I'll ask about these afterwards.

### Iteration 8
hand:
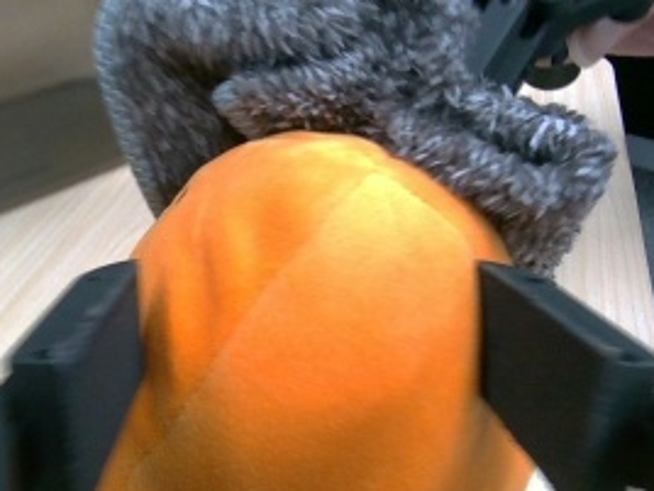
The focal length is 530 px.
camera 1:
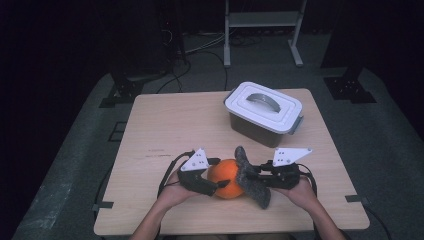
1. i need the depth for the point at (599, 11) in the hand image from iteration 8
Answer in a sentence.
The point at (599, 11) in the hand image from iteration 8 is at a depth of 0.141 m.

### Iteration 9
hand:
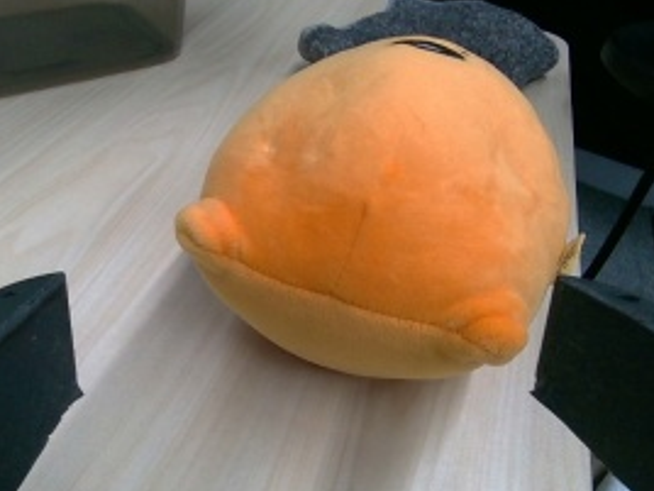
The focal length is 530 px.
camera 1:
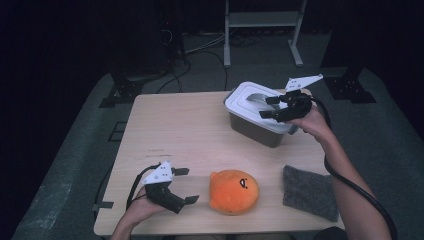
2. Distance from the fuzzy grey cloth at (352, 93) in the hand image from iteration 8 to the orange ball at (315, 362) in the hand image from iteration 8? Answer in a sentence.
The fuzzy grey cloth at (352, 93) in the hand image from iteration 8 lies at a distance from the orange ball at (315, 362) in the hand image from iteration 8 of about 0.060 m.
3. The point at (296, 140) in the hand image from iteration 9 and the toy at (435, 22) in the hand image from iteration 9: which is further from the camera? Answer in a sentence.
As for the point at (296, 140) in the hand image from iteration 9 and the toy at (435, 22) in the hand image from iteration 9, the farther away is the toy at (435, 22) in the hand image from iteration 9.
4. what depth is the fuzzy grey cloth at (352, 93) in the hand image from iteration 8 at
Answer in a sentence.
The fuzzy grey cloth at (352, 93) in the hand image from iteration 8 sits 0.114 m from the camera.
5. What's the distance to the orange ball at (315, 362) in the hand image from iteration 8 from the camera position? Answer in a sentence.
The range from the camera to the orange ball at (315, 362) in the hand image from iteration 8 is 0.081 m.
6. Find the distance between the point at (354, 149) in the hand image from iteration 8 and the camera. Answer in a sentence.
The point at (354, 149) in the hand image from iteration 8 is at a depth of 0.108 m.
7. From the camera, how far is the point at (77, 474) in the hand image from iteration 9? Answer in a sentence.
Along the camera's viewing axis, the point at (77, 474) in the hand image from iteration 9 is 0.162 m out.
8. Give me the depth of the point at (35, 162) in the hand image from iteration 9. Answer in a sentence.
From the lens, the point at (35, 162) in the hand image from iteration 9 is about 0.270 m away.
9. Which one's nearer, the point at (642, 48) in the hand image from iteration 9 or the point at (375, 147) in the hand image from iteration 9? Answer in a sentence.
Of the point at (642, 48) in the hand image from iteration 9 and the point at (375, 147) in the hand image from iteration 9, the camera is closer to the point at (375, 147) in the hand image from iteration 9.
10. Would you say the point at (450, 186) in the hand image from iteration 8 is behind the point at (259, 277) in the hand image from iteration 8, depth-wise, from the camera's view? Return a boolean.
True
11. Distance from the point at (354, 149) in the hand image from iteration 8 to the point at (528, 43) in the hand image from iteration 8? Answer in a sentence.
In the real scene, the point at (528, 43) in the hand image from iteration 8 and the point at (354, 149) in the hand image from iteration 8 are separated by 0.058 m, point to point.
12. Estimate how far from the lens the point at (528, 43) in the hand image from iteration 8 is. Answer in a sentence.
Seen from the camera, the point at (528, 43) in the hand image from iteration 8 lies at a depth of 0.134 m.
